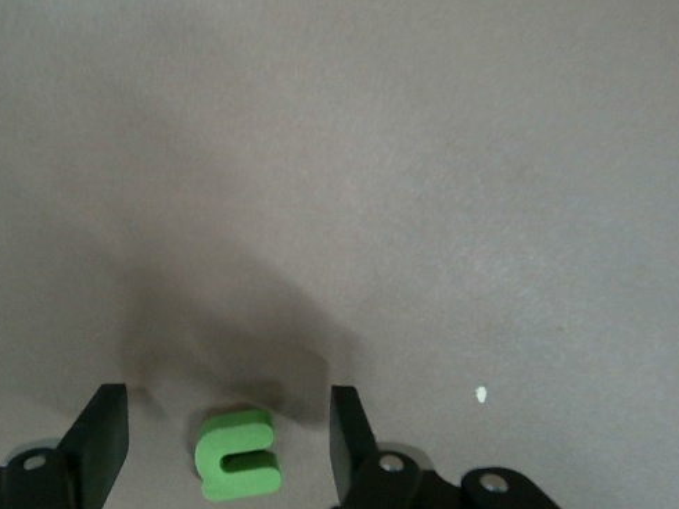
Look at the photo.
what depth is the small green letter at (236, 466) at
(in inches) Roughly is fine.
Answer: 6 in
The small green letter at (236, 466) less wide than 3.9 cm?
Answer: yes
